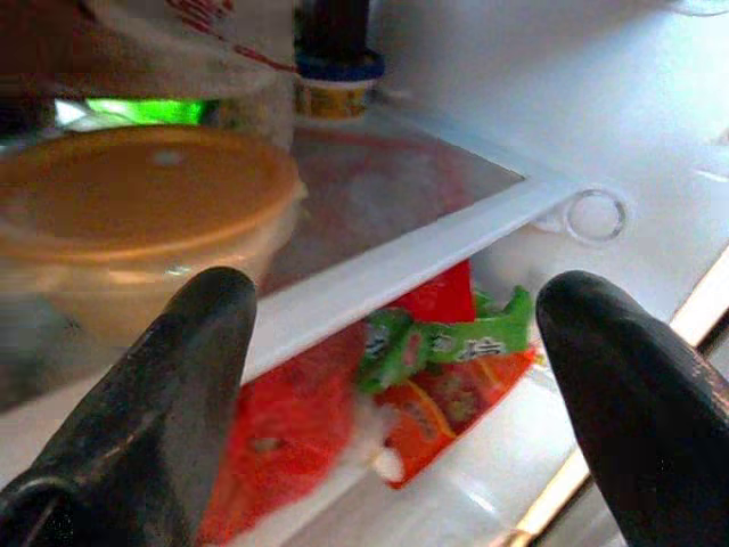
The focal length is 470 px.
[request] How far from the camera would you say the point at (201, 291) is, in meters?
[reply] approx. 0.089 m
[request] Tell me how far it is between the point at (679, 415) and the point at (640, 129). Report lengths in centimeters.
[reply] approx. 34.5 cm
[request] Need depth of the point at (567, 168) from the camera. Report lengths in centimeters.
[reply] approx. 38.4 cm
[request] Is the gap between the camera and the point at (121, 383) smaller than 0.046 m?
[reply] nope
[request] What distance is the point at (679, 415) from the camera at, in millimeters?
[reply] approx. 61 mm
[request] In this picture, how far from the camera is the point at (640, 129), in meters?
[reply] approx. 0.340 m
